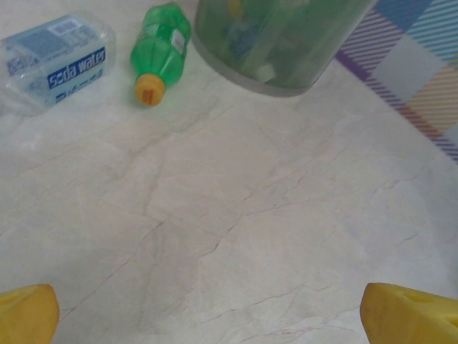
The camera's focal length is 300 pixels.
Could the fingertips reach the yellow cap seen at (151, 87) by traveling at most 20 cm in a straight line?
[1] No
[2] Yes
[1] No
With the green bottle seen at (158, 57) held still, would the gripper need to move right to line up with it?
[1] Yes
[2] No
[2] No
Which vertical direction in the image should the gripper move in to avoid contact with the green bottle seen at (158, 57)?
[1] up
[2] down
[2] down
